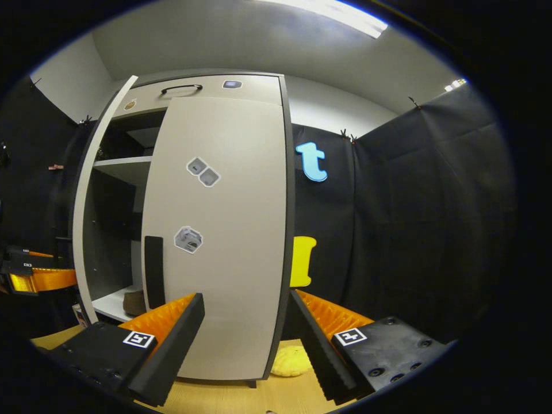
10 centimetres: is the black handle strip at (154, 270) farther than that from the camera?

Yes

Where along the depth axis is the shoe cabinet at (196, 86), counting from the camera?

35.1 centimetres

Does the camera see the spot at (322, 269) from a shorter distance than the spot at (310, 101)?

Yes

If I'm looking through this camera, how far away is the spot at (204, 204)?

29.5 centimetres

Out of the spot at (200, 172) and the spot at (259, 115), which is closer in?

The spot at (200, 172)

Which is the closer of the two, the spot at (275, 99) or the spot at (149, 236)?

The spot at (149, 236)

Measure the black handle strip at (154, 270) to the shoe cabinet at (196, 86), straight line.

50.6 centimetres

